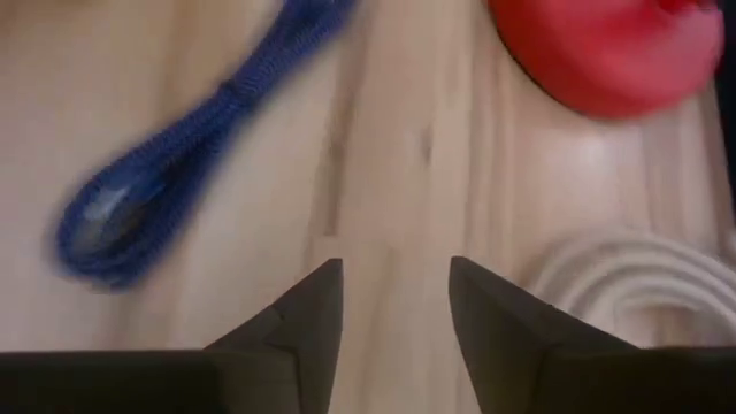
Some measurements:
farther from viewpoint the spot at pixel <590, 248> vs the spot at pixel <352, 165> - The spot at pixel <590, 248>.
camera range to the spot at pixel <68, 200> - 12.5 centimetres.
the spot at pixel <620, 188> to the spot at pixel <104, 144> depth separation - 6.6 centimetres.
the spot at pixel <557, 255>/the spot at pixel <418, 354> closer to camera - The spot at pixel <418, 354>.
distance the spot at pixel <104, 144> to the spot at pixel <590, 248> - 21.5 centimetres.
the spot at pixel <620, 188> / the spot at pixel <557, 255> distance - 5.9 centimetres.
